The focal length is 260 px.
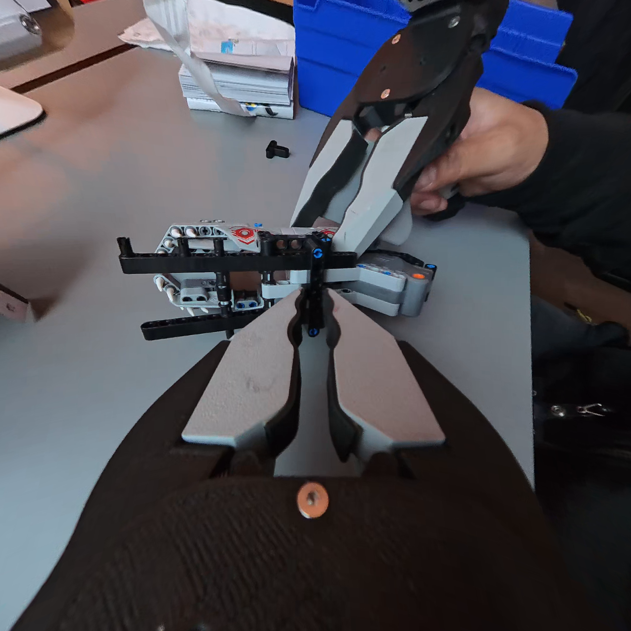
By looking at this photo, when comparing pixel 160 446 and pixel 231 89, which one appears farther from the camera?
pixel 231 89

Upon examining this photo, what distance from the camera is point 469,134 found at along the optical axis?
176mm

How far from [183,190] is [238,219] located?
65mm

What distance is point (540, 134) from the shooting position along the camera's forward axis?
0.586 feet

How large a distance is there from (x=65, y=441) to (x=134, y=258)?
11.3cm

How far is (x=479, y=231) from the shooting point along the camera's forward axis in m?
0.267

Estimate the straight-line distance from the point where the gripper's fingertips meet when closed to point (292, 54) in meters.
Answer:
0.413

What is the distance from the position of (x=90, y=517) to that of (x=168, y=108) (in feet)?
1.367

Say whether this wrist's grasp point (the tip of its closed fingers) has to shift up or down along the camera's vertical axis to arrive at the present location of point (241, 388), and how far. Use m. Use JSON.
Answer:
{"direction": "down", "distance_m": 0.036}

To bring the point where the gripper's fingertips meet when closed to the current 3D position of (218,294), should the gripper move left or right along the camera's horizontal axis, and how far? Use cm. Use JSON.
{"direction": "left", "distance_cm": 5.2}

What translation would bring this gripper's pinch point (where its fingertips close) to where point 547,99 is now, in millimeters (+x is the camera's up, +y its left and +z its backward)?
(185, -215, -93)

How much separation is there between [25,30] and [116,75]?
14.6 centimetres

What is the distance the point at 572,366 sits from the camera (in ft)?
0.827

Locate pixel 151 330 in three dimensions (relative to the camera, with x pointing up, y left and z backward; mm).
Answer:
(-8, 83, -134)

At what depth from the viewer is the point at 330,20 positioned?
0.268m

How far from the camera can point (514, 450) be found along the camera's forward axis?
0.167 metres

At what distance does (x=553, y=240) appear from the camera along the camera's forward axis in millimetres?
251

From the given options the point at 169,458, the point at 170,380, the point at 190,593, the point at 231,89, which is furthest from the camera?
the point at 231,89

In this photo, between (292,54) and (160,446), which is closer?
(160,446)

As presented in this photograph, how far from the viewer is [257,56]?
330mm

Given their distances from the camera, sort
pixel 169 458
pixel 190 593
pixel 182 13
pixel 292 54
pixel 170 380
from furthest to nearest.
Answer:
pixel 292 54 > pixel 182 13 > pixel 170 380 > pixel 169 458 > pixel 190 593

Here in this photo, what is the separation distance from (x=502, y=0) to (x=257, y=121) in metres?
0.261

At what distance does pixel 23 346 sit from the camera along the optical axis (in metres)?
0.168

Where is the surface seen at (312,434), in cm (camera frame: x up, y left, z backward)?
(-7.2, 0.2, -16.0)

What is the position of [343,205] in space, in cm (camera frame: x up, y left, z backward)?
(8.7, -2.2, -21.0)

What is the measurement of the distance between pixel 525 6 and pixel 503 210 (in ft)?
0.911

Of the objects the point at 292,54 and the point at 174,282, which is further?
the point at 292,54
